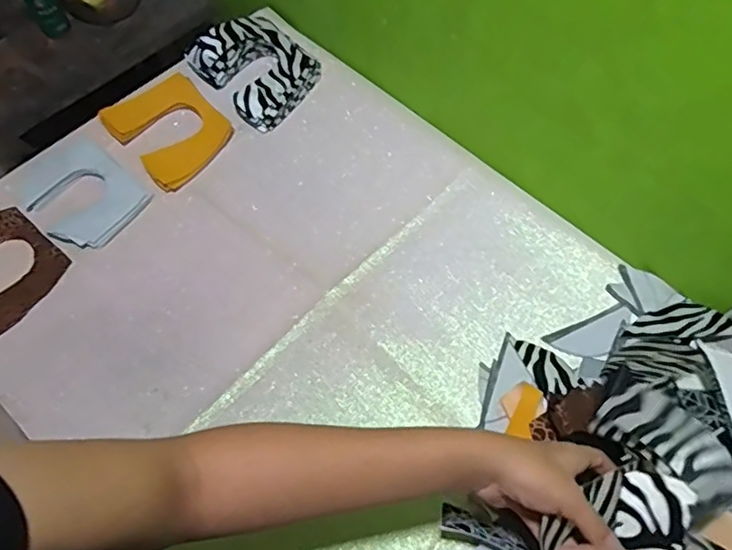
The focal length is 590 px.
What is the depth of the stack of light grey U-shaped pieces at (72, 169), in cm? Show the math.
Endpoints: (35, 157), (114, 236)
Actual size ≈ 14.0 cm
Apparent size = √((114 - 35)² + (236 - 157)²) = 112 px
Depth = focal length · actual size / apparent size = 590 · 14.0 / 112 = 73.8 cm
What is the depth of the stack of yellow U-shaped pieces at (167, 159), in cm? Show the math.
Endpoints: (103, 108), (178, 190)
Actual size ≈ 14.7 cm
Apparent size = √((178 - 103)² + (190 - 108)²) = 111 px
Depth = focal length · actual size / apparent size = 590 · 14.7 / 111 = 78.1 cm
